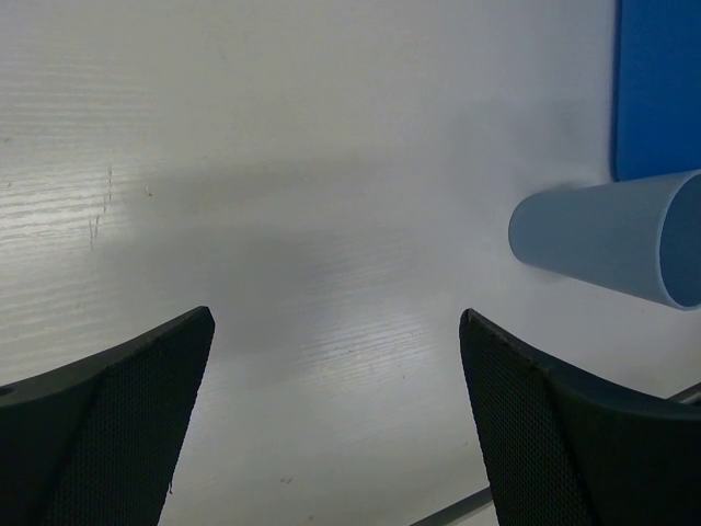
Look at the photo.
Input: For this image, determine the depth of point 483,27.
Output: 32.5 cm
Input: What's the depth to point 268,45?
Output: 26.0 cm
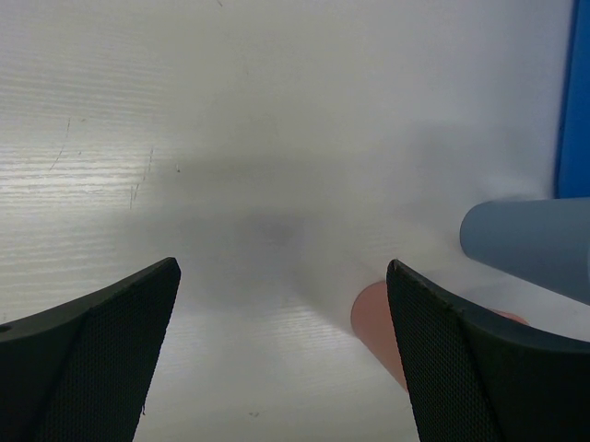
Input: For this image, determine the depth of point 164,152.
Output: 26.1 cm
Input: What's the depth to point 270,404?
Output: 31.2 cm
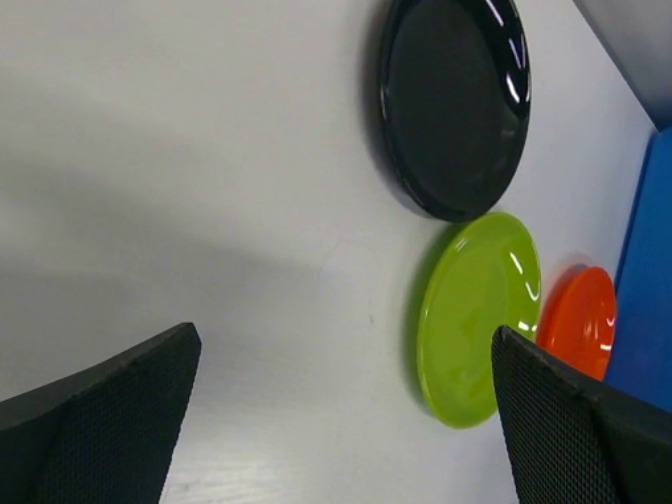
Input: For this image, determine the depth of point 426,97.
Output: 29.8 cm
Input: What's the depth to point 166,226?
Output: 20.9 cm
